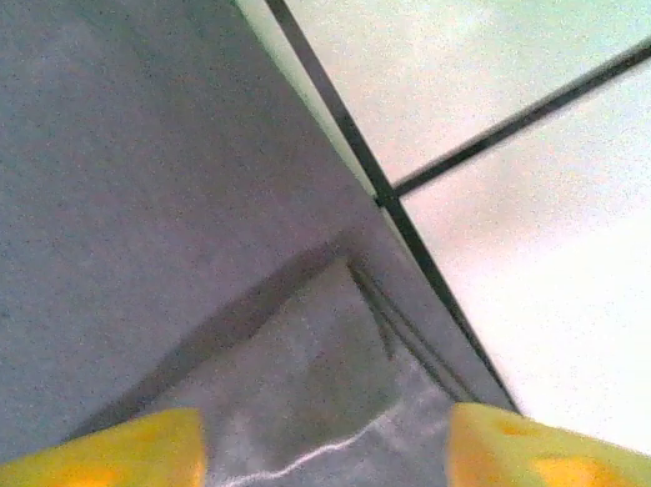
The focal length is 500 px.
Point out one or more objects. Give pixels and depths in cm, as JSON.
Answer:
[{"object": "t-shirt", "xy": [313, 376], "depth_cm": 14.0}]

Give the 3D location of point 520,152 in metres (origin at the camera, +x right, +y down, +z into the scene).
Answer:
(0.046, -0.021, 0.117)

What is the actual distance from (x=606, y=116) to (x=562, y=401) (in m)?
0.072

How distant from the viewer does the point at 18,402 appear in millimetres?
163

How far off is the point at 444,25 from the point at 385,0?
1.5 centimetres

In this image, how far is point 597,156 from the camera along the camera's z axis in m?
0.114

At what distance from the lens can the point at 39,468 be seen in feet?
0.220

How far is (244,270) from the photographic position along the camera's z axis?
136mm

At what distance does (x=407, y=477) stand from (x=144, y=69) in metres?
0.135

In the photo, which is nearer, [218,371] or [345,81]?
[345,81]

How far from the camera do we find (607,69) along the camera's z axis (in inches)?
4.31

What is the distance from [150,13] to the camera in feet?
0.408

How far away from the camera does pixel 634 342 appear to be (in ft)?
0.401

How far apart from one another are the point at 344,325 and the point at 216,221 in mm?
45

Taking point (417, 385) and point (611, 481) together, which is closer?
point (611, 481)

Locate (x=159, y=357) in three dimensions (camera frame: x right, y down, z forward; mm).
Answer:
(-51, 35, 148)

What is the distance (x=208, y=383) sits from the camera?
147mm

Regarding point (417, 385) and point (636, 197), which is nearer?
point (636, 197)
